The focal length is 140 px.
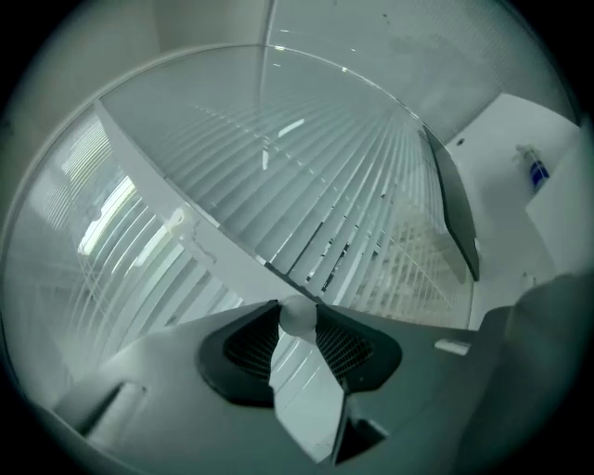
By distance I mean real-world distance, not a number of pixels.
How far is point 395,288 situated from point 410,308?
0.173ft

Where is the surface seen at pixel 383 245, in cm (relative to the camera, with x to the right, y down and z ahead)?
(13.7, 1.6, 20.1)

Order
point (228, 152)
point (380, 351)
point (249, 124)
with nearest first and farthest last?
point (380, 351)
point (228, 152)
point (249, 124)

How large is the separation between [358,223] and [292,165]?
134mm

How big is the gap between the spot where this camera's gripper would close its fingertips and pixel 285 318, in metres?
0.023

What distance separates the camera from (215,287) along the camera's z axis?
12.4cm

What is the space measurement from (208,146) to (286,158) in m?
0.128

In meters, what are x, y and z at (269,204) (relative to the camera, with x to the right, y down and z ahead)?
(-0.035, -0.040, 0.175)

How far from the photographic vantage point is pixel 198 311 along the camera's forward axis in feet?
0.371

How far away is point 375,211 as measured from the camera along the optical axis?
0.715ft

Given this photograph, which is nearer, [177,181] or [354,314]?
[354,314]

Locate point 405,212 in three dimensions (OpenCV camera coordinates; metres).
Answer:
(0.216, -0.045, 0.239)

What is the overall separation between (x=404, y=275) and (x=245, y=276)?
237 mm

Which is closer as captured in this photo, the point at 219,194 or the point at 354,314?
the point at 354,314

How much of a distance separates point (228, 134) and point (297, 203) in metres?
0.176

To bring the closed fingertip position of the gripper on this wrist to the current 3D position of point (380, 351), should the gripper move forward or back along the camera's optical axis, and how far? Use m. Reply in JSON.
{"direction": "back", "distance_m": 0.064}

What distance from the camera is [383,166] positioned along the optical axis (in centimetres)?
26.8

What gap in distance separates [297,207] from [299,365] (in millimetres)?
188

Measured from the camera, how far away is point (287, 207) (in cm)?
18.0

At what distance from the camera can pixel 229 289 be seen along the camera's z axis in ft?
0.384

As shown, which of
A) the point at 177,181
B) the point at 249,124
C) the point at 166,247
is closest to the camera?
the point at 166,247

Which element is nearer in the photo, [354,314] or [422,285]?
[354,314]

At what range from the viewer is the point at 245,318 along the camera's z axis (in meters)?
0.066

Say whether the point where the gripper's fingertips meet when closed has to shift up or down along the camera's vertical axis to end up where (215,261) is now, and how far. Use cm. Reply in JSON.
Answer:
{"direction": "up", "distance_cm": 2.9}

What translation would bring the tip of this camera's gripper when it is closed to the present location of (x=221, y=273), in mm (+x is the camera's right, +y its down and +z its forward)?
(-78, -18, 9)

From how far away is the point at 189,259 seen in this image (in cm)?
12.4

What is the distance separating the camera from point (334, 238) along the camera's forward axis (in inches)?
7.19
